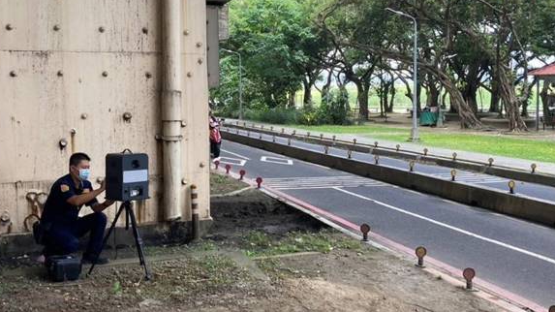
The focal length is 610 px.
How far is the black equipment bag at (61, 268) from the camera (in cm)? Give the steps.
Edges: (45, 268), (82, 268)
Physical span ~ 37.9 cm
Span in the image = 82 - 45 = 37 px
Depth = focal length * physical span / span in the image = 610 * 37.9 / 37 = 624.8 cm
